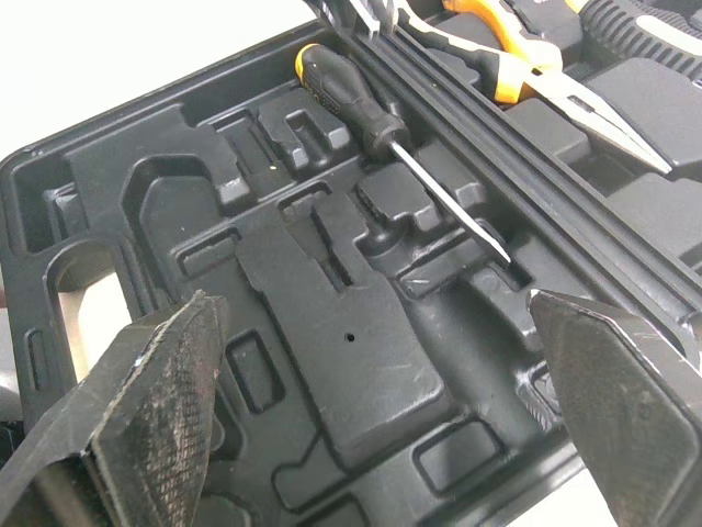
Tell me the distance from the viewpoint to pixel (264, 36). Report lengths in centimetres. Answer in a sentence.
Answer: In camera coordinates, pixel (264, 36) has a depth of 26.8 cm.
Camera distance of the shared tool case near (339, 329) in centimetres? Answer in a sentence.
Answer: In this image, the depth of the shared tool case near (339, 329) is roughly 14.6 cm.
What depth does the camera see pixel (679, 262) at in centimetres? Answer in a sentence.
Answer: Measured from the camera, pixel (679, 262) is 13.4 cm away.
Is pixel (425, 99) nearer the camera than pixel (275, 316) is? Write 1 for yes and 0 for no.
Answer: 0
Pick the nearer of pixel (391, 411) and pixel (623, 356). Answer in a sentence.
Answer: Comparing pixel (391, 411) with pixel (623, 356), the nearer to the camera is pixel (623, 356).
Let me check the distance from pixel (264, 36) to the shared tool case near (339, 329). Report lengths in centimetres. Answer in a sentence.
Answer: The distance from pixel (264, 36) to the shared tool case near (339, 329) is 21.0 cm.
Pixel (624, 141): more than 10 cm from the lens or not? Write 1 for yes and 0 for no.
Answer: 1
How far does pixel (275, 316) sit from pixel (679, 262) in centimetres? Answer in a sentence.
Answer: Pixel (275, 316) lies at a distance from pixel (679, 262) of about 13.1 cm.
